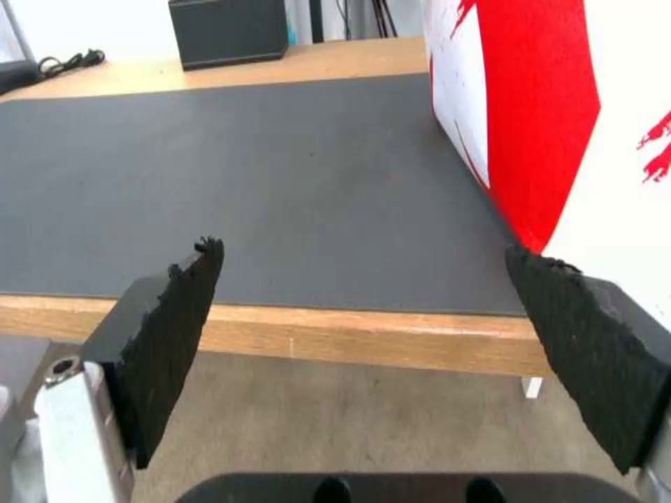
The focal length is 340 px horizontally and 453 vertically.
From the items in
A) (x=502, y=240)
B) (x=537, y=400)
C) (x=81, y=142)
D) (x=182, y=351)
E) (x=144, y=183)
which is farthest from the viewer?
(x=537, y=400)

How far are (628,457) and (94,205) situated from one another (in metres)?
0.417

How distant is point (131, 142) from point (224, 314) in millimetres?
311

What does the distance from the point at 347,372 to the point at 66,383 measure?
1112 millimetres

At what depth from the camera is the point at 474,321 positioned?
0.705 feet

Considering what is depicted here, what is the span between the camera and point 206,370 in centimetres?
120.1

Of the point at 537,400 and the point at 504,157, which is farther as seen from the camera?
the point at 537,400

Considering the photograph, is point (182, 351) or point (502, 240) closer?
point (182, 351)

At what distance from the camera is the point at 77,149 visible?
44.4 cm

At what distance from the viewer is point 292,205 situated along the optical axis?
0.311 meters

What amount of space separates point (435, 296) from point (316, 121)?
27.0 cm

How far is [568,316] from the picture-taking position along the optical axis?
9.8cm

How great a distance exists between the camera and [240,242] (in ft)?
0.929

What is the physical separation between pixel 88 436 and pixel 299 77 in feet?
1.868

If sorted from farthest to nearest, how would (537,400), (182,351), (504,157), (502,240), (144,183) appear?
1. (537,400)
2. (144,183)
3. (502,240)
4. (504,157)
5. (182,351)

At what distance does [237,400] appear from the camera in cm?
111.3

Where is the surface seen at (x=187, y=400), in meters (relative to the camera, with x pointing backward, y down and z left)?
(-1.127, 0.371, 0.494)

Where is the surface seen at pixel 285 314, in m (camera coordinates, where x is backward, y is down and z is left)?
(-0.234, 0.032, 0.035)

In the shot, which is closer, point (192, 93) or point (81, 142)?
point (81, 142)

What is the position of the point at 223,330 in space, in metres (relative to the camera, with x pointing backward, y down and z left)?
(-0.241, 0.042, 0.080)

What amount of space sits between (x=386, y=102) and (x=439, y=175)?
0.168 meters

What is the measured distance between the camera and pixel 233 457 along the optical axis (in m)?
0.992

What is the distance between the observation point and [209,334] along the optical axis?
243mm
